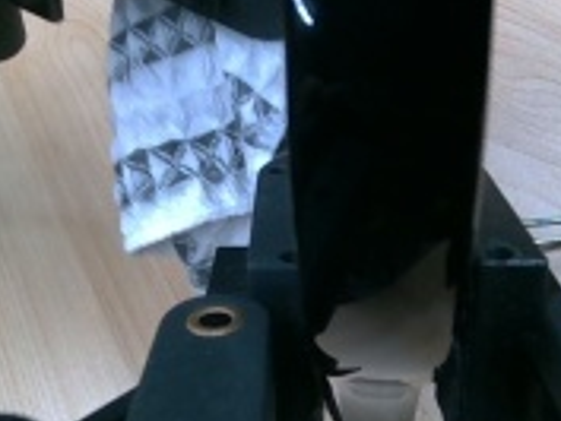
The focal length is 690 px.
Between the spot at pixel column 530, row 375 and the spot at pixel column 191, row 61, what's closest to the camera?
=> spot at pixel column 530, row 375
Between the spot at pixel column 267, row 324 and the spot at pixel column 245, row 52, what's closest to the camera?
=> spot at pixel column 267, row 324
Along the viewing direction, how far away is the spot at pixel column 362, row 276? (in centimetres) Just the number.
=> 7.0
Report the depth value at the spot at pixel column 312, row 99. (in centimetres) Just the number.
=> 6.0
